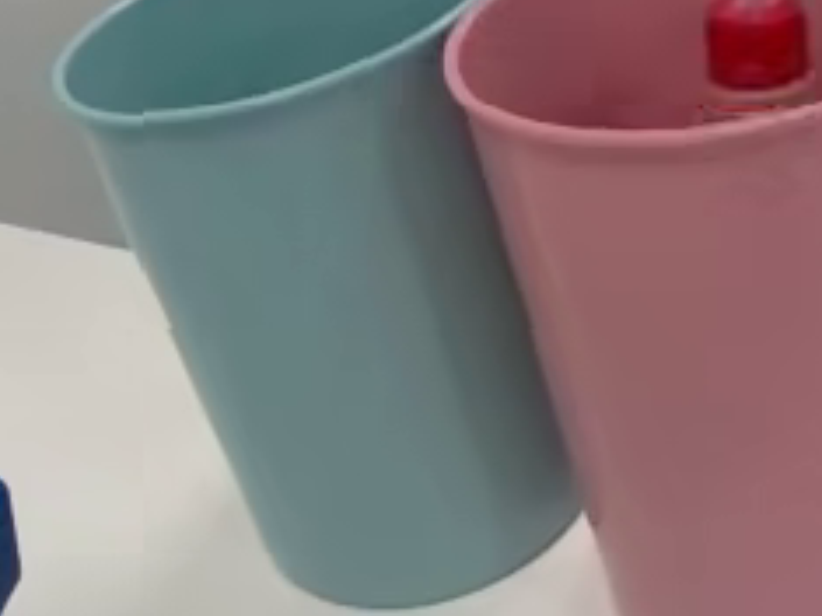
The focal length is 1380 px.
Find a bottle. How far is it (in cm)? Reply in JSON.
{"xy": [746, 54], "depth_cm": 40.2}
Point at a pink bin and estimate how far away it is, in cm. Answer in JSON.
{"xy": [788, 411], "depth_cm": 38.2}
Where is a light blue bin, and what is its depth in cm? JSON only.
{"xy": [299, 180], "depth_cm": 43.2}
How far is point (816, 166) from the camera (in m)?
0.343
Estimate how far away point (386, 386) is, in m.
0.474
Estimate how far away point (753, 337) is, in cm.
37.0
